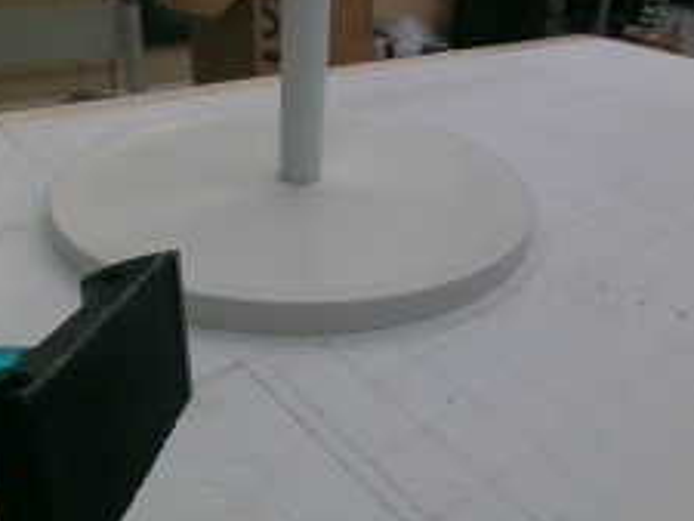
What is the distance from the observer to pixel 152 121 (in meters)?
0.399

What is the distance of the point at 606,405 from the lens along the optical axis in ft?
0.644

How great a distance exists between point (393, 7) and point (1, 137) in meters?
3.101

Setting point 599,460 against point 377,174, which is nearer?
point 599,460

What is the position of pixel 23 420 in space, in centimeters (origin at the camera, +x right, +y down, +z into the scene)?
(-3.0, 1.5, 6.4)

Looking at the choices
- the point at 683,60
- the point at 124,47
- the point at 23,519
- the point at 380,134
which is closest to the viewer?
the point at 23,519

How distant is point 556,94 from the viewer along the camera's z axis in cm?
49.8

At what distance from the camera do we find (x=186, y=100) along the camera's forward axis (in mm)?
440

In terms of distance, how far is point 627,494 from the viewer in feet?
0.549

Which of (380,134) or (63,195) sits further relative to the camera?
(380,134)

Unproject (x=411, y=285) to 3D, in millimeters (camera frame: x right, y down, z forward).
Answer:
(23, 8, 230)

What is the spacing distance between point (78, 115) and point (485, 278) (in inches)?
10.94

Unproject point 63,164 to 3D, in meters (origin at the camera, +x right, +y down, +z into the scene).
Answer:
(-0.139, -0.047, 0.338)

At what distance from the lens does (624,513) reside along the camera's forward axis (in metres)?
0.162

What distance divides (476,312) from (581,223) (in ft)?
0.322

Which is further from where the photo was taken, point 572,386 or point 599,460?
point 572,386

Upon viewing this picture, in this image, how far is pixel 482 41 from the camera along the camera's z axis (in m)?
3.193

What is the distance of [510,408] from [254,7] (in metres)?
1.752

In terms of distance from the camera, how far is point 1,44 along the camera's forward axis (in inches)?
70.29

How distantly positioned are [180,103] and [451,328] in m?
0.279

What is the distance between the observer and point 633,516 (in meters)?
0.161

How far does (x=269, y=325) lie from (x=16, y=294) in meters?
0.090

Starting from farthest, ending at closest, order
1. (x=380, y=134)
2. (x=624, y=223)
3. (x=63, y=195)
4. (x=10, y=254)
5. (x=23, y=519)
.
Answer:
(x=380, y=134) → (x=624, y=223) → (x=63, y=195) → (x=10, y=254) → (x=23, y=519)
